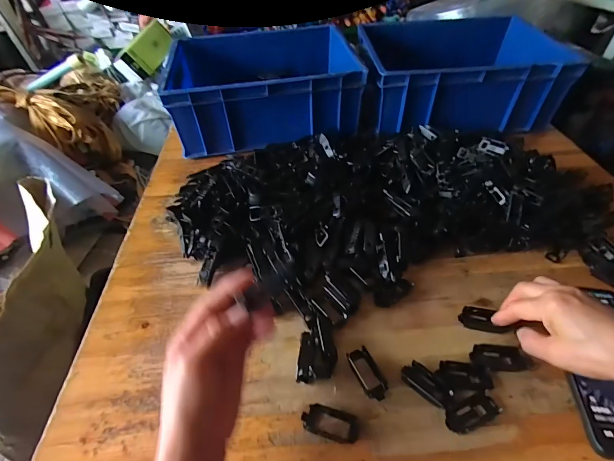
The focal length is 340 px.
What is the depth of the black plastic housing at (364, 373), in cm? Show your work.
Edges: (355, 349), (382, 399)
Actual size ≈ 5.7 cm
Size in pixels = √((382 − 355)² + (399 − 349)²) = 57 px
Depth = focal length × actual size ÷ size in pixels = 340 × 5.7 ÷ 57 = 34.0 cm
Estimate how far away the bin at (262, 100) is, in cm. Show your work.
Edges: (160, 97), (367, 71)
Actual size ≈ 41.3 cm
Size in pixels = √((367 − 160)² + (97 − 71)²) = 209 px
Depth = focal length × actual size ÷ size in pixels = 340 × 41.3 ÷ 209 = 67.2 cm
